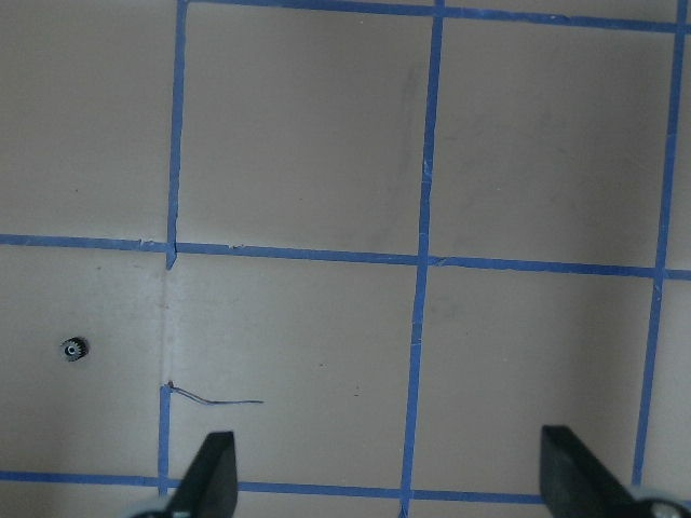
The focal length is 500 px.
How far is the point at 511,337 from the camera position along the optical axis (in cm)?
50.3

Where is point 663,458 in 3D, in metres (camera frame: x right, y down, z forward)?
(0.327, 0.206, 0.516)

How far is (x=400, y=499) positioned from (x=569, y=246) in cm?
30.8

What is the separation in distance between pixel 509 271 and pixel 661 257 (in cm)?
15.4

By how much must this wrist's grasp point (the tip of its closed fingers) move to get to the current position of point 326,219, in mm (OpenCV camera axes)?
(-32, -96, 330)

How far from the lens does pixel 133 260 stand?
0.49 metres

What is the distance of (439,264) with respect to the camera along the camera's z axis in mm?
496

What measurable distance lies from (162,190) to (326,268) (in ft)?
0.57

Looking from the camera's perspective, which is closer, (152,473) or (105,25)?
(105,25)

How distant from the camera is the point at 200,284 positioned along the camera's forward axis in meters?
0.49

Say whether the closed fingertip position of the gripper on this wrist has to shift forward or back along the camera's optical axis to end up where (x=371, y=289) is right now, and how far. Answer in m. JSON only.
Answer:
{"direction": "forward", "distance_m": 0.337}

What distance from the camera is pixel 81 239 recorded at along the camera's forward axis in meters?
0.49

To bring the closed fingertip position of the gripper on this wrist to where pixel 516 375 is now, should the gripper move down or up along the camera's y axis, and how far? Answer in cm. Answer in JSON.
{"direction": "down", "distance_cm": 5.9}

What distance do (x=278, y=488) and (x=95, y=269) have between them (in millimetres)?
285

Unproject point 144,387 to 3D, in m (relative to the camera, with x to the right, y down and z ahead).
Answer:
(-0.202, 0.128, 0.499)

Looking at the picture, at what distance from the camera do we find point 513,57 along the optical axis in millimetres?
482

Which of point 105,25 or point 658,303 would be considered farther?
point 658,303

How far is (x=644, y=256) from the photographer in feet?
1.64

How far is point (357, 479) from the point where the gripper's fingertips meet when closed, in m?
0.39

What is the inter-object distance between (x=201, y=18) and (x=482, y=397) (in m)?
0.46

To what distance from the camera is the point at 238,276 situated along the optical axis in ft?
1.62

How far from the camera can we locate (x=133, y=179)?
1.588 ft

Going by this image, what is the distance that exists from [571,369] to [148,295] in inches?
16.87

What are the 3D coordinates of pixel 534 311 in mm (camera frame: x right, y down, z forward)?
(187, 52, 502)
